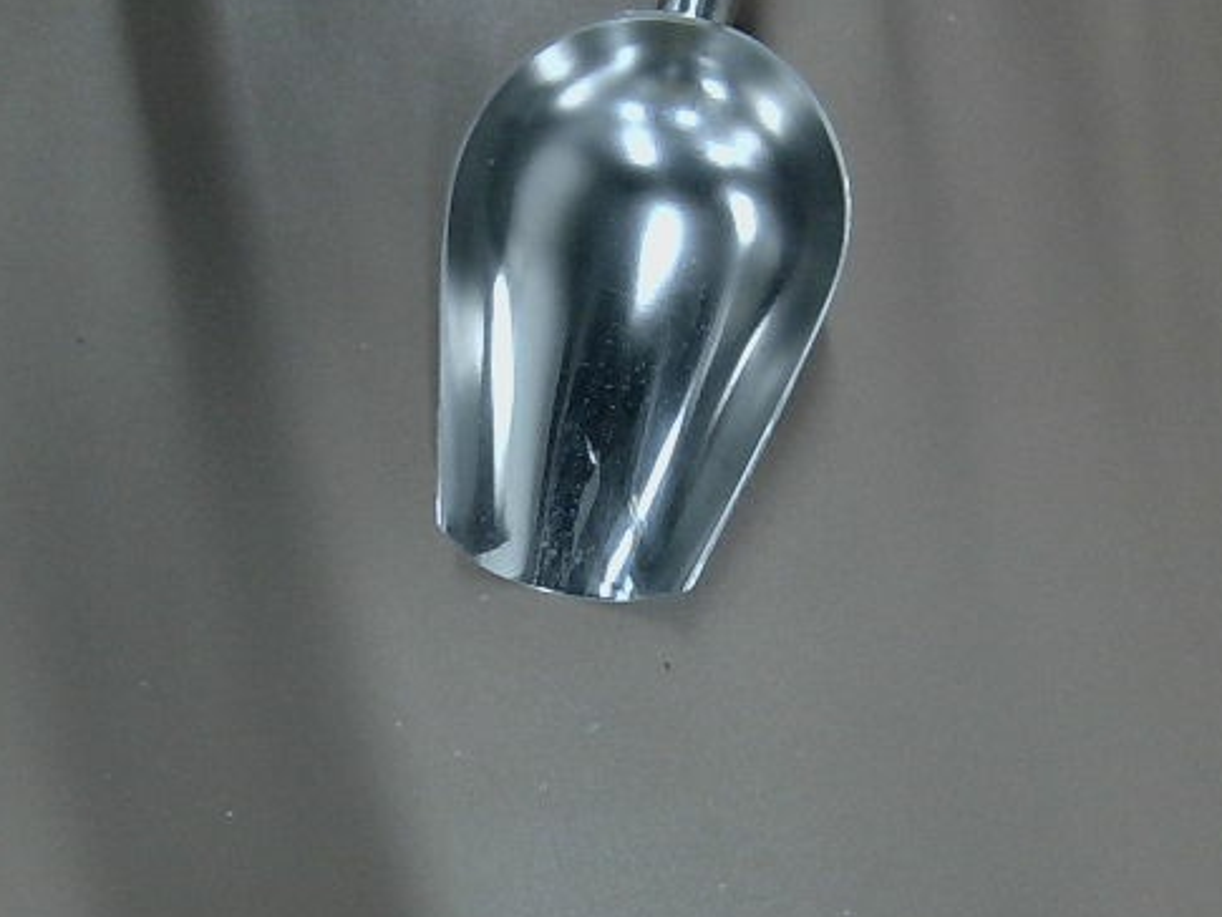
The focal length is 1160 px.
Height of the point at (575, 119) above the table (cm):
3.5
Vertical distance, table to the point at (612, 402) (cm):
2.3
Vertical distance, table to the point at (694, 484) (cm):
1.9
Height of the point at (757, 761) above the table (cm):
0.0
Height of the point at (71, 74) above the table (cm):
0.0
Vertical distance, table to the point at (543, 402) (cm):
2.2
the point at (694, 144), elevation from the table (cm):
3.5
